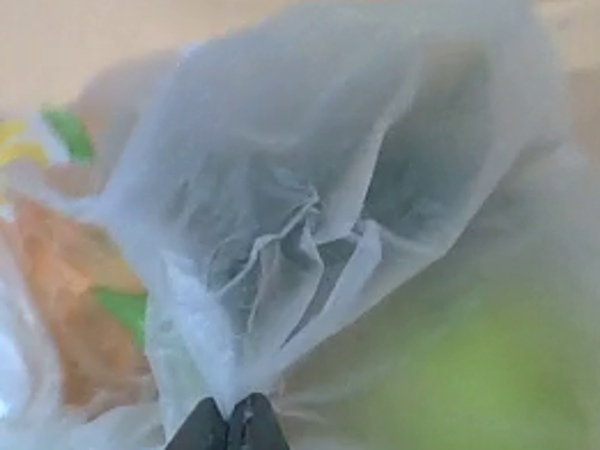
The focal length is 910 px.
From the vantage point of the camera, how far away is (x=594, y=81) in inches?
11.55

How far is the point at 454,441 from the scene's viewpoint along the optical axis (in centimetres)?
21.2

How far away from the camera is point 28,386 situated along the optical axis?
20.0 centimetres

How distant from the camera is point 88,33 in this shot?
1.335 ft

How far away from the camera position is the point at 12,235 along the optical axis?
209 mm

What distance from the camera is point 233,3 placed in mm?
372

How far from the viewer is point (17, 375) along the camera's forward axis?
202mm

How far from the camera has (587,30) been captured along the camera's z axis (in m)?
0.299

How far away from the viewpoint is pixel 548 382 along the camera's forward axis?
0.233 m
